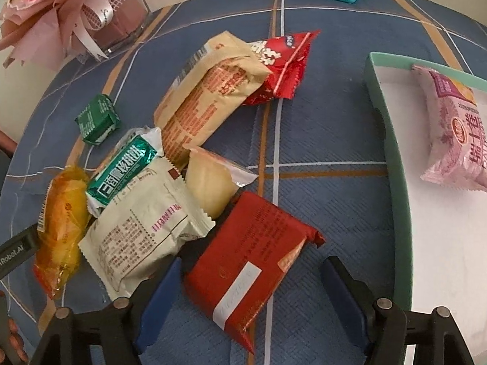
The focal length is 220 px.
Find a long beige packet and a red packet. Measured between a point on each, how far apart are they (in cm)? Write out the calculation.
Long beige packet: at (206, 100), depth ~ 12.0 cm
Red packet: at (246, 261), depth ~ 10.3 cm
Gap across the image ~ 9.0 cm
Depth gap = 12.0 - 10.3 = 1.7 cm
Total distance = sqrt(gap across the image**2 + depth gap**2) = sqrt(9.0**2 + 1.7**2) = 9.2 cm
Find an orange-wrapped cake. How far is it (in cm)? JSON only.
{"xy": [61, 224], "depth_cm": 12.6}
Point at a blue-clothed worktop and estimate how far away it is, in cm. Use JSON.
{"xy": [319, 144], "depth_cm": 14.1}
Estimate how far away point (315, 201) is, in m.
0.129
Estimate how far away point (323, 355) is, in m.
0.098
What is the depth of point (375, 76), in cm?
11.7
